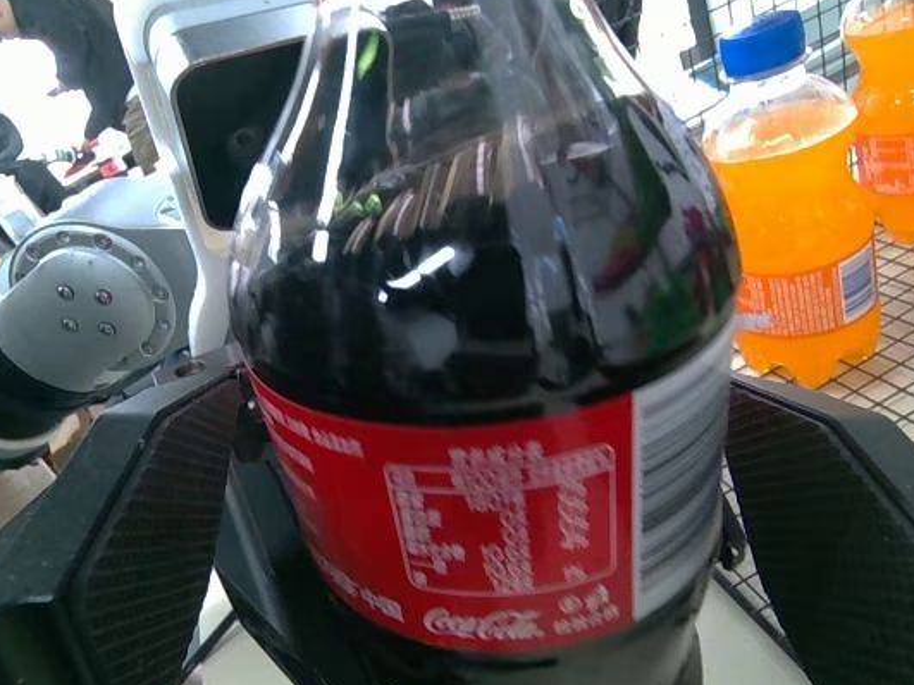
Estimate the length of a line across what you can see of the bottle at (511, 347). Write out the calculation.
Actual size: about 5.0 cm
Edge pixels: (245, 347), (730, 347)
Size in pixels = 730 - 245 = 485 px
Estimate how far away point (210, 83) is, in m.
0.114
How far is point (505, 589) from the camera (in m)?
0.066
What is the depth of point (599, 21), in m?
0.073
